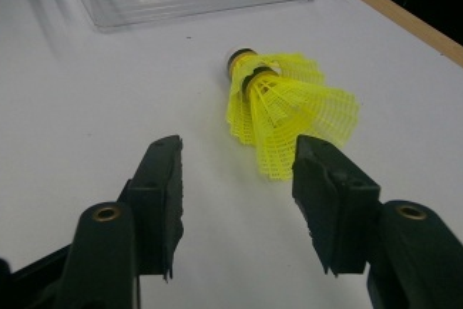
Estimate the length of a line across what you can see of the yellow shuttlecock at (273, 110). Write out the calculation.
Real size: about 6.7 cm
Edge pixels: (238, 138), (323, 73)
Size in the image = sqrt((323 - 238)^2 + (138 - 73)^2) = 107 px
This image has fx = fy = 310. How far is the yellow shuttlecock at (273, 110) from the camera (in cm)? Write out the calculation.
Distance = focal length * real size / size in the image = 310 * 6.7 / 107 = 19.4 cm
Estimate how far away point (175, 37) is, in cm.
27.0
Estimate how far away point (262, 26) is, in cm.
30.3
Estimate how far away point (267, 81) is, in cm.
19.5
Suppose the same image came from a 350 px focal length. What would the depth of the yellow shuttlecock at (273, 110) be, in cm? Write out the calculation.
Distance = focal length * real size / size in the image = 350 * 6.7 / 107 = 21.9 cm
